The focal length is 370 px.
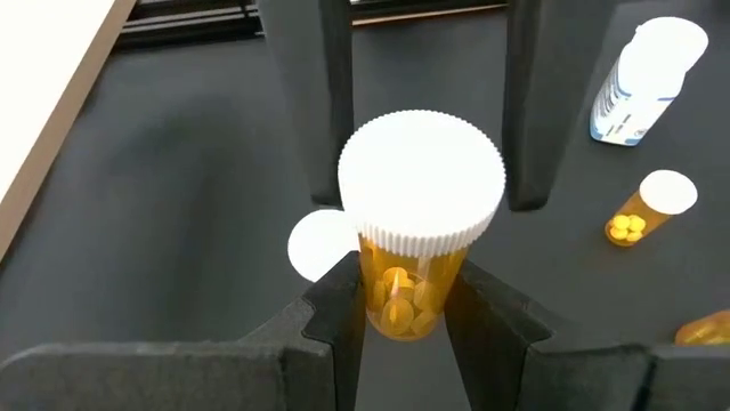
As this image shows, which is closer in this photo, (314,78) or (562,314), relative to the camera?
(314,78)

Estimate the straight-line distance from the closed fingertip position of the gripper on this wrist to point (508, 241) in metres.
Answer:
0.191

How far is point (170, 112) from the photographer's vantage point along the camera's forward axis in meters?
0.390

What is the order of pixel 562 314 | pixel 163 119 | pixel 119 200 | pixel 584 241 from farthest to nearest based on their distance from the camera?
pixel 163 119
pixel 119 200
pixel 584 241
pixel 562 314

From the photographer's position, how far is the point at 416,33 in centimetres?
39.4

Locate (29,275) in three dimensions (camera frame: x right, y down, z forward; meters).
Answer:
(-0.295, 0.058, 0.318)

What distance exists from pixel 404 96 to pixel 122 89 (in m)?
0.323

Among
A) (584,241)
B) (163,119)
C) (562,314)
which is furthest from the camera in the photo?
(163,119)

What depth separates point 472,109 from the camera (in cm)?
33.6

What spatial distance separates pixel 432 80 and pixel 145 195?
0.294 m

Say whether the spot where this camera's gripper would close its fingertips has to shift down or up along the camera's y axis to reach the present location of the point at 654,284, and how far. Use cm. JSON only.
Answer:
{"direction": "down", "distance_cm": 3.2}

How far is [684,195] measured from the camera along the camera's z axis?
20.9 centimetres

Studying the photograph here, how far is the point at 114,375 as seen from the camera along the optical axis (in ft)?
0.116

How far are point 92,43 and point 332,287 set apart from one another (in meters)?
0.230

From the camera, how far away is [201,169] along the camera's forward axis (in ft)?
1.142

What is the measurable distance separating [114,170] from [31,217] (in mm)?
86

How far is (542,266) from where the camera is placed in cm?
26.3

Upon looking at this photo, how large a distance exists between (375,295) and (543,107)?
5.2 cm

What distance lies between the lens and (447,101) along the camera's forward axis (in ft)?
1.131

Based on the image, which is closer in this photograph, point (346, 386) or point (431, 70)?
point (346, 386)

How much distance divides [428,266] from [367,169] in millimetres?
21

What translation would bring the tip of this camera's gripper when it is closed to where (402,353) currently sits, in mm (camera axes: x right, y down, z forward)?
(13, 78, 140)

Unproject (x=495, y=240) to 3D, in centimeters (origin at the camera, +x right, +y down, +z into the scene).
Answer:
(9.5, 2.3, 27.7)

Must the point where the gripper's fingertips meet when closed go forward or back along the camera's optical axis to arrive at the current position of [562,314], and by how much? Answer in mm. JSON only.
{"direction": "forward", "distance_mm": 137}

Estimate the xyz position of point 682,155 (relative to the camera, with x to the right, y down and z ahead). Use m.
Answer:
(0.247, -0.042, 0.287)

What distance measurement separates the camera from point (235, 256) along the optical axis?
0.300 metres
